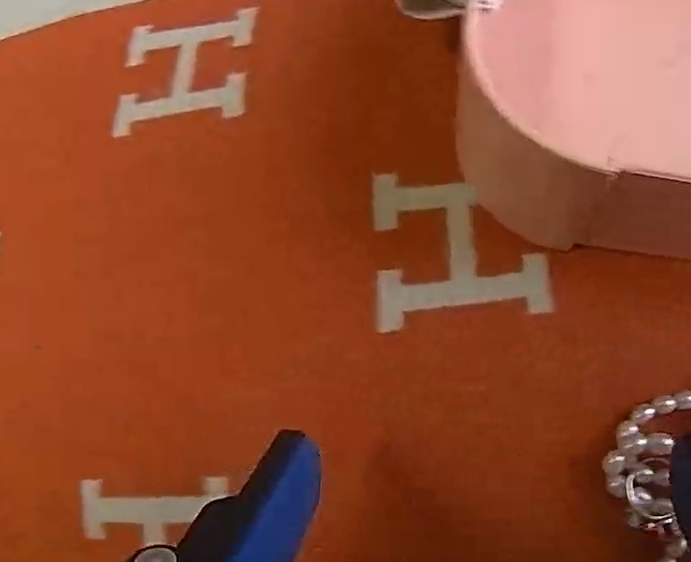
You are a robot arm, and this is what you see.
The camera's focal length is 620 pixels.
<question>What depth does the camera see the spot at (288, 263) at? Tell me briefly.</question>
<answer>The spot at (288, 263) sits 160 mm from the camera.</answer>
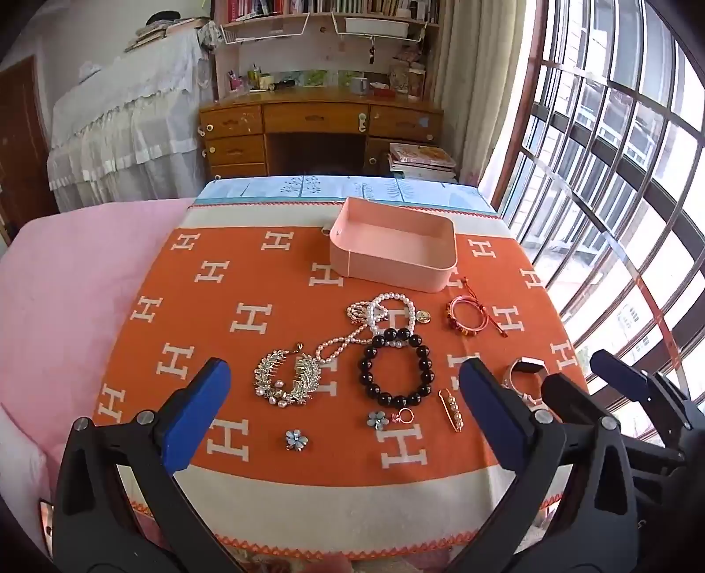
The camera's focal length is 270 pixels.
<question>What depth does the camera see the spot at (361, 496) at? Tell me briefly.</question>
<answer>The spot at (361, 496) sits 186 mm from the camera.</answer>
